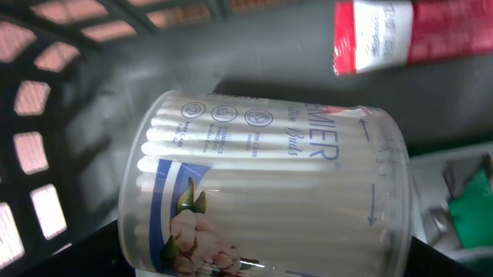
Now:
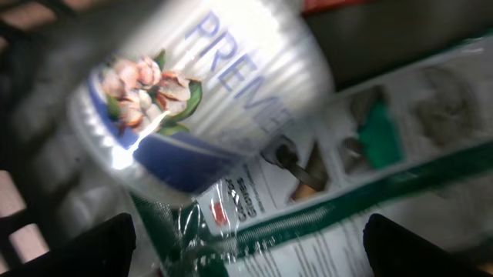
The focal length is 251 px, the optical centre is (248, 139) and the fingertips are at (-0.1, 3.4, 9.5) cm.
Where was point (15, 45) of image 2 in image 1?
[85, 55]
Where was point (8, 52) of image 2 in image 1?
[77, 62]
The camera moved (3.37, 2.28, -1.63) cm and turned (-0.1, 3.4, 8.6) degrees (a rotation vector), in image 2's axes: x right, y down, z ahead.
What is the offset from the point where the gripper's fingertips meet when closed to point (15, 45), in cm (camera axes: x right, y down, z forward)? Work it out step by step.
Same point in image 1: (85, 55)
Lens distortion: small
Without the rotation = (85, 55) rotated by (0.1, -3.4, -8.6) degrees = (51, 78)
Disparity in x = 51 - 15 = 36 px
Pixels from centre = 51 - 248 = -197 px
Depth = (focal length * move right - pixels from centre * move ahead) / disparity = (251 * 3.37 - (-197) * (-1.63)) / 36 = (845.87 - 321.11) / 36 = 524.76 / 36 = 14.6 cm
Right of the camera: about -13.7 cm
Down from the camera: about -5.5 cm
Offset = (right, down, depth) - fingertips = (-13.7, -5.5, 14.6) - (-0.1, 3.4, 9.5) = (-13.6, -8.9, 5.1) cm
Is that point where the fingertips would close? no
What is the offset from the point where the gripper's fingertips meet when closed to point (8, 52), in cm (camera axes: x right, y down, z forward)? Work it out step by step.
Same point in image 1: (77, 62)
Lens distortion: small
Without the rotation = (77, 62) rotated by (0.1, -3.4, -8.6) degrees = (44, 87)
Disparity in x = 44 - 8 = 36 px
Pixels from centre = 44 - 248 = -204 px
Depth = (focal length * move right - pixels from centre * move ahead) / disparity = (251 * 3.37 - (-204) * (-1.63)) / 36 = (845.87 - 332.52) / 36 = 513.35 / 36 = 14.3 cm
Right of the camera = (x - centre x) * depth / focal length = (8 - 248) * 14.3 / 251 = -13.7 cm
Down from the camera = (y - centre y) * depth / focal length = (52 - 139) * 14.3 / 251 = -5.0 cm
Offset = (right, down, depth) - fingertips = (-13.7, -5.0, 14.3) - (-0.1, 3.4, 9.5) = (-13.6, -8.4, 4.8) cm
Is that point where the fingertips would close? no
